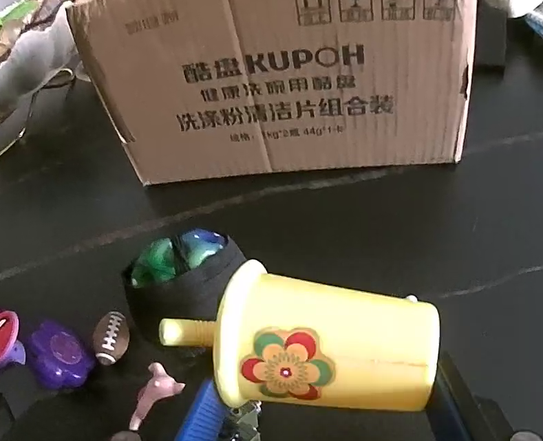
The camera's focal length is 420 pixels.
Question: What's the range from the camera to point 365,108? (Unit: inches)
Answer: 9.5 inches, roughly.

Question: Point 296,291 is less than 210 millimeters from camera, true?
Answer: Yes.

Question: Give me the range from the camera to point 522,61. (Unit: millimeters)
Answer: Depth: 349 millimeters.

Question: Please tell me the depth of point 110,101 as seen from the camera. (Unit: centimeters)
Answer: About 25.4 centimeters.

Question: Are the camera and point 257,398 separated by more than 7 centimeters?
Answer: Yes.

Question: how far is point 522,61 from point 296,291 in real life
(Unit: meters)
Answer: It comes to 0.387 meters.

